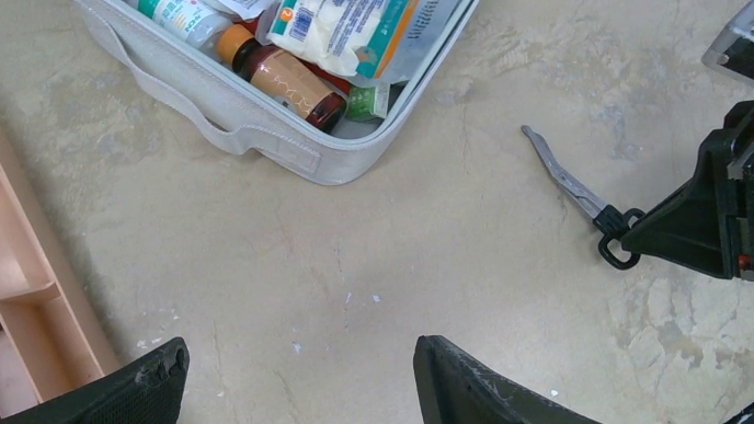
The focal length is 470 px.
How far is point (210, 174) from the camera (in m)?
0.361
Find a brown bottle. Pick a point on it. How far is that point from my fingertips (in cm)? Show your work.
Where the fingertips would meet: pixel (310, 347), depth ≈ 14.8 cm
Brown bottle: pixel (264, 65), depth ≈ 32.7 cm
Ahead = object depth − fingertip depth = 32.7 − 14.8 = 17.9 cm
Right of the fingertips ≈ -4.1 cm
Down from the fingertips ≈ -16.6 cm
Total distance = √(ahead² + right² + down²) = √(17.9² + (-4.1)² + (-16.6)²) = 24.8 cm
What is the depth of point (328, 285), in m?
0.363
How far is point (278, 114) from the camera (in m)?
0.289
